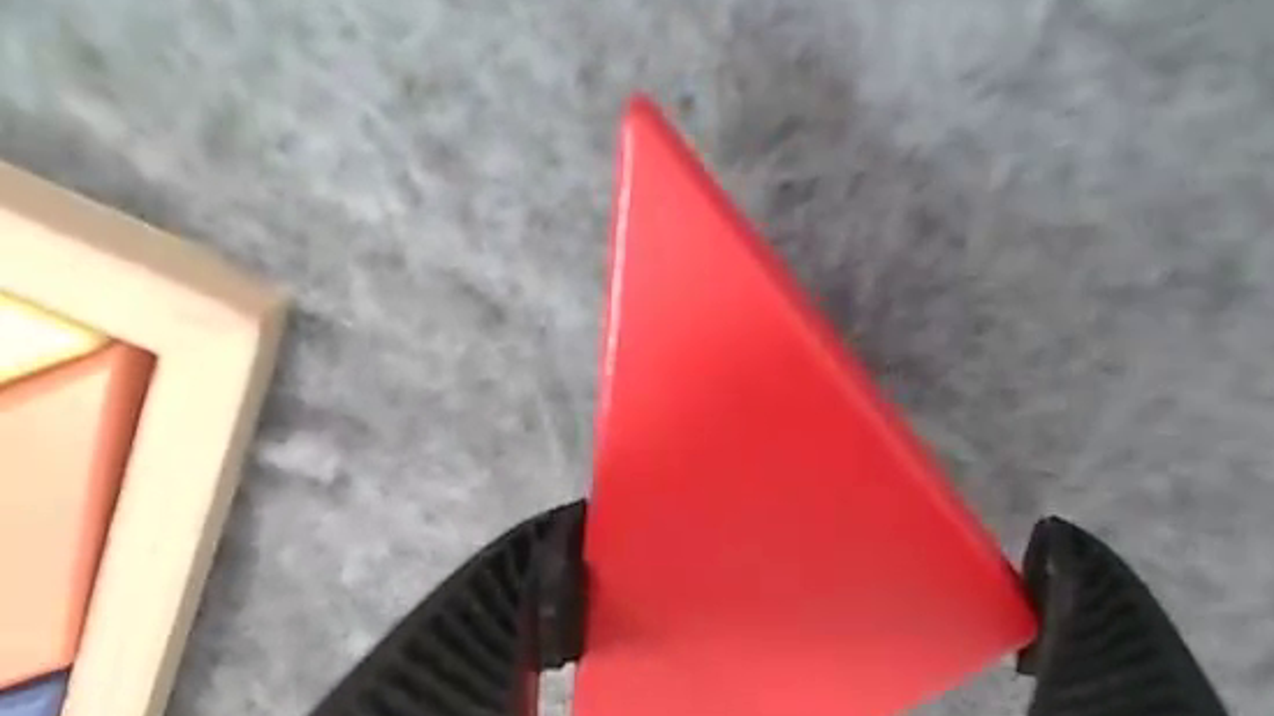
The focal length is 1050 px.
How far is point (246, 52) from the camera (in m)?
0.108
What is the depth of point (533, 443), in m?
0.128
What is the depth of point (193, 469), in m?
0.121
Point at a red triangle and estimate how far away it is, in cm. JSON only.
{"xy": [795, 578], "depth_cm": 11.2}
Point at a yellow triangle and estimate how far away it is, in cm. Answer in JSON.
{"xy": [38, 339], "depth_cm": 11.4}
